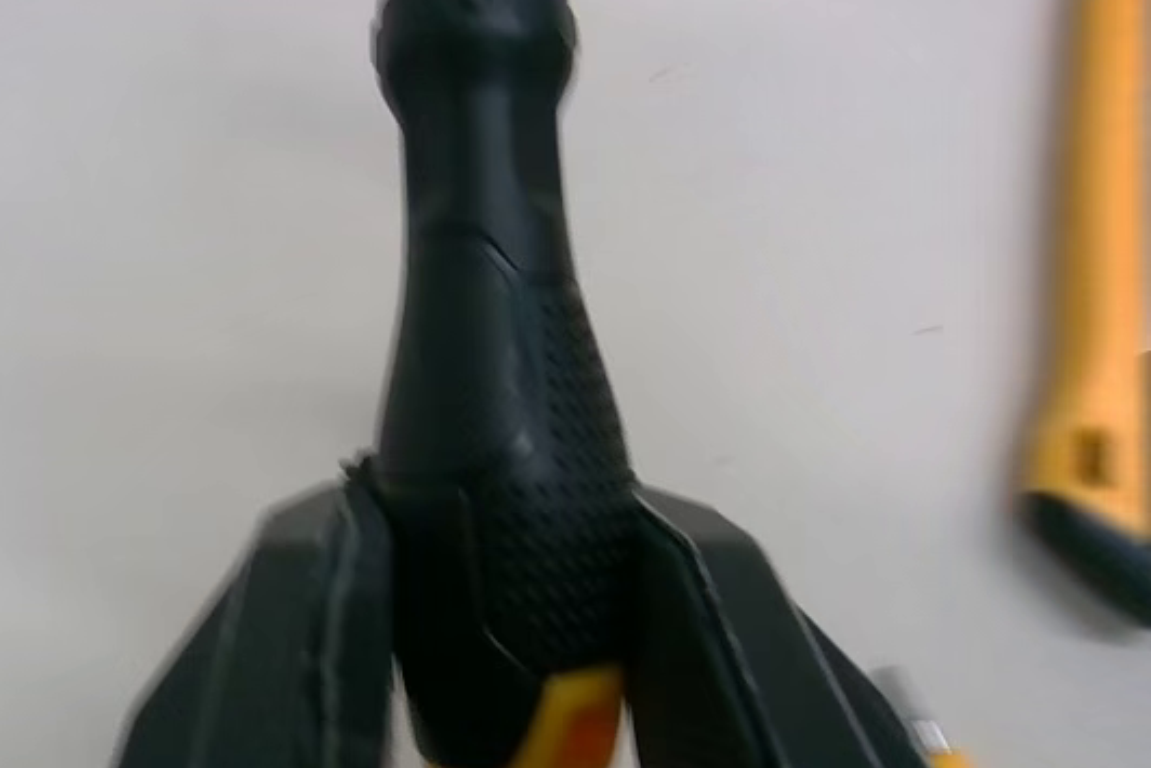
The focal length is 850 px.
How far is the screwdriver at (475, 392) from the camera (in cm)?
8.3
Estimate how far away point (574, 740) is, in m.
0.08
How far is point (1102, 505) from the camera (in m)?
0.14
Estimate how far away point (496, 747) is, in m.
0.08
